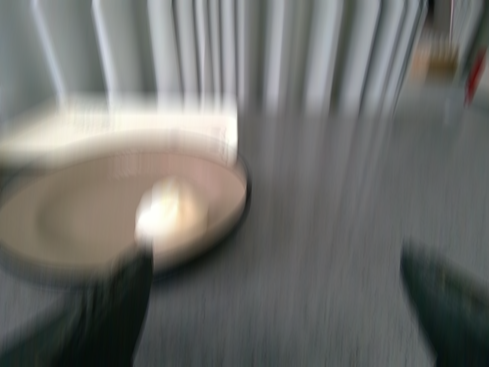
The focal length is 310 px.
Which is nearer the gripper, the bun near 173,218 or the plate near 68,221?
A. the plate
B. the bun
B.
